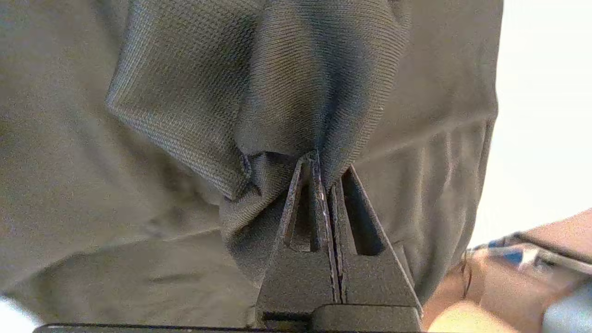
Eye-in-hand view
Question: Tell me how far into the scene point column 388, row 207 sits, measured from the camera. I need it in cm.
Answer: 36

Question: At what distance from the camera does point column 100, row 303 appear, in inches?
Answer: 11

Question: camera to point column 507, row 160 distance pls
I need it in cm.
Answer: 43

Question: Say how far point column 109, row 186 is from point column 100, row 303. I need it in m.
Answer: 0.11

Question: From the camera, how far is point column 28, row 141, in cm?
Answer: 22

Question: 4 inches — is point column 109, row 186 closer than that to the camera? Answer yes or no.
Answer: no

